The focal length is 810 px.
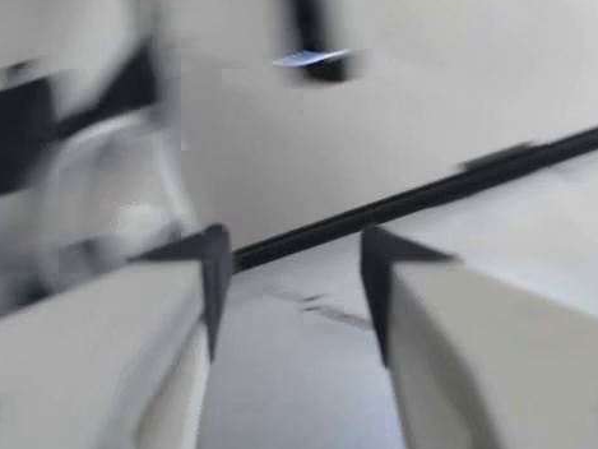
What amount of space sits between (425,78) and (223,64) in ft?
0.64

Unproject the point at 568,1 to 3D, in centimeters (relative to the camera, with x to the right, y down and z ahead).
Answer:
(25.6, -21.2, 77.1)

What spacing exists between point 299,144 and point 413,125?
116mm

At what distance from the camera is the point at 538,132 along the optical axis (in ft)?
2.73

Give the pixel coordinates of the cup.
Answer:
(111, 206)

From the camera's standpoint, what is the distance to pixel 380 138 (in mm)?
818

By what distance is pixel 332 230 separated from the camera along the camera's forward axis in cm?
81.2

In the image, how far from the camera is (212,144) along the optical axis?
81.0cm

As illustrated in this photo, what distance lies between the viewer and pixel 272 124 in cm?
80.4

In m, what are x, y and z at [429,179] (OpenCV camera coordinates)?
(0.135, -0.047, 0.847)

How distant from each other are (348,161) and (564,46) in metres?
0.24

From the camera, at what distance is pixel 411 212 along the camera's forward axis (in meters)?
0.82

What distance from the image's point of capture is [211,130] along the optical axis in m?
0.80

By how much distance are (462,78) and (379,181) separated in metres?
0.13

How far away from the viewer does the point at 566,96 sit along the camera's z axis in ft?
2.69
